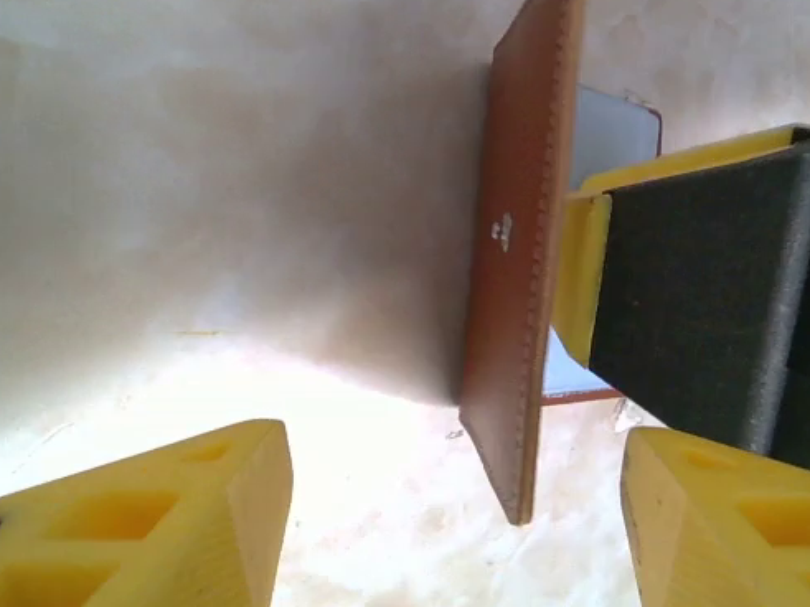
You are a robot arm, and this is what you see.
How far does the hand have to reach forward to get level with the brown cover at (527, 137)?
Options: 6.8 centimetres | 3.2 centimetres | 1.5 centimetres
6.8 centimetres
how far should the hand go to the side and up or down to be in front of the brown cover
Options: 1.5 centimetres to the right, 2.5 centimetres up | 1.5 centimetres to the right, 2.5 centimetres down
1.5 centimetres to the right, 2.5 centimetres up
